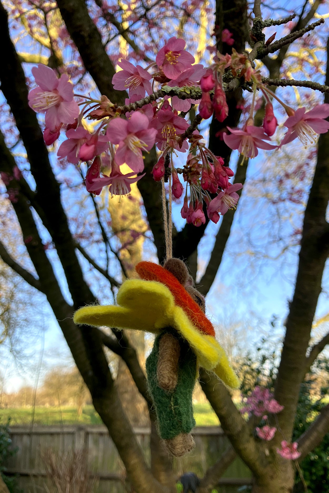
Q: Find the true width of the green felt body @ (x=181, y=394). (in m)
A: Approximately 0.023 metres.
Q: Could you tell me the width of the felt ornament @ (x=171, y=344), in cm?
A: I'd estimate 10.3 centimetres.
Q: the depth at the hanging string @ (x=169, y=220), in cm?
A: It's about 27.1 centimetres away.
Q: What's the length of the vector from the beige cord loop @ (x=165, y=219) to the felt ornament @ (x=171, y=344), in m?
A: Close to 0.077 metres.
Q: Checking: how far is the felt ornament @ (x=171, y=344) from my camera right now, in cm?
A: The felt ornament @ (x=171, y=344) sits about 23.8 centimetres away.
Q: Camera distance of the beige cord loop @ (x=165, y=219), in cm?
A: It's about 27.0 centimetres away.
